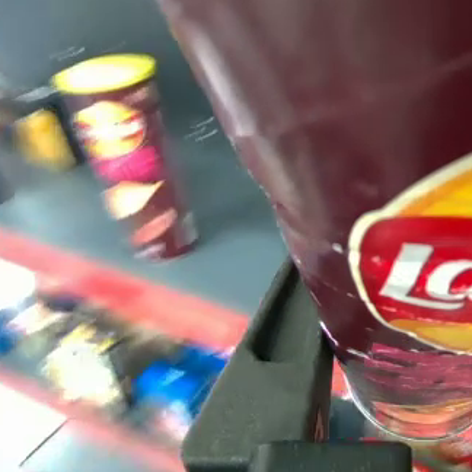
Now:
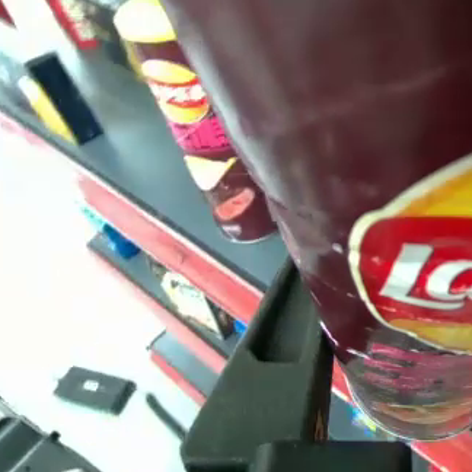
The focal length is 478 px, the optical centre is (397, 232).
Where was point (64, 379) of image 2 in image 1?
out of view
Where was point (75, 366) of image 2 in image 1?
out of view
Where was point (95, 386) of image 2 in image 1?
out of view
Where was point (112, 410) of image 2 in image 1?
out of view
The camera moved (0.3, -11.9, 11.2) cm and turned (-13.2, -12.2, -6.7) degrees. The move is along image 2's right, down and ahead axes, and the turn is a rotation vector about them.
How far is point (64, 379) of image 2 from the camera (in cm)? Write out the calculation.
In image 1: out of view, so can't triangulate
Depth by eye ~ 168.7 cm
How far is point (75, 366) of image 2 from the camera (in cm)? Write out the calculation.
In image 1: out of view, so can't triangulate
Depth by eye ~ 172.8 cm
